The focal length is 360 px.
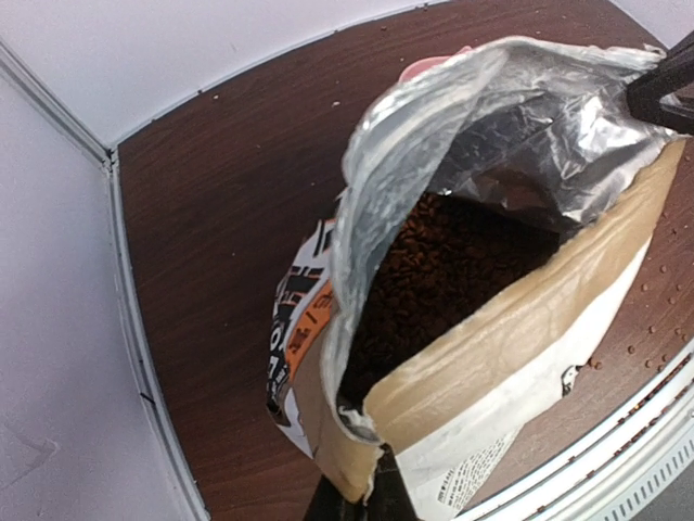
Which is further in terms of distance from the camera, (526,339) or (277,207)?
(277,207)

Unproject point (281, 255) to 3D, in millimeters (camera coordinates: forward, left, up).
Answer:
(418, 87, 18)

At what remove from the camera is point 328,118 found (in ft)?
1.582

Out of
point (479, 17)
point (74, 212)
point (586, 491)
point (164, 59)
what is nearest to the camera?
point (586, 491)

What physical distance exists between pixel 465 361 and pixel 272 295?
33.2cm

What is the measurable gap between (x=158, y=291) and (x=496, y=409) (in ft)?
1.431

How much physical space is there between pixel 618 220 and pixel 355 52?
0.555 meters

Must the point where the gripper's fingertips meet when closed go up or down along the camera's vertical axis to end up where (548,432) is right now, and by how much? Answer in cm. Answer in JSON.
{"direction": "down", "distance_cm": 11.4}

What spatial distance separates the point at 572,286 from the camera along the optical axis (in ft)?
0.332

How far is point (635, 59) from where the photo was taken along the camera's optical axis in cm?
9.5

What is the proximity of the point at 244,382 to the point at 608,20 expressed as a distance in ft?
3.121

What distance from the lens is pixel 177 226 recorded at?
453mm

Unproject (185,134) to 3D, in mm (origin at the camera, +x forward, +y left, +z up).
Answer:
(513, 273, 219)

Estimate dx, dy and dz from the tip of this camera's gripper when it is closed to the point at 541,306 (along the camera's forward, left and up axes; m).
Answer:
(0.006, -0.054, 0.043)

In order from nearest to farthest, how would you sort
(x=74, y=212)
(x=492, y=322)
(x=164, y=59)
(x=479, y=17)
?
1. (x=492, y=322)
2. (x=74, y=212)
3. (x=164, y=59)
4. (x=479, y=17)

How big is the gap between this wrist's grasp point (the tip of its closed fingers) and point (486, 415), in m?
0.043

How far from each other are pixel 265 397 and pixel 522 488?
0.287 m

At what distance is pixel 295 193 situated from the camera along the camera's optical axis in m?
0.445

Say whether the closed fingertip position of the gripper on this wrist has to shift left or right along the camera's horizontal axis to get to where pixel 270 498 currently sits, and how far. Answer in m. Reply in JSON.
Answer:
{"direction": "left", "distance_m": 0.092}

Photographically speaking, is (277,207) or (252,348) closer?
(252,348)

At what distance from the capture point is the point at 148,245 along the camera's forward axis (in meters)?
0.449

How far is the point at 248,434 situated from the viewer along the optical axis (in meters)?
0.354

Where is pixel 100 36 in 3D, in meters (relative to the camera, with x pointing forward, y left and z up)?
(0.382, 0.390, 0.358)

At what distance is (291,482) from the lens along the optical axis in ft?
1.092

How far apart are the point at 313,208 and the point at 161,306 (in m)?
0.230

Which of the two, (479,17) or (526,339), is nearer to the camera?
(526,339)

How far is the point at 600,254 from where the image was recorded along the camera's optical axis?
0.103 metres
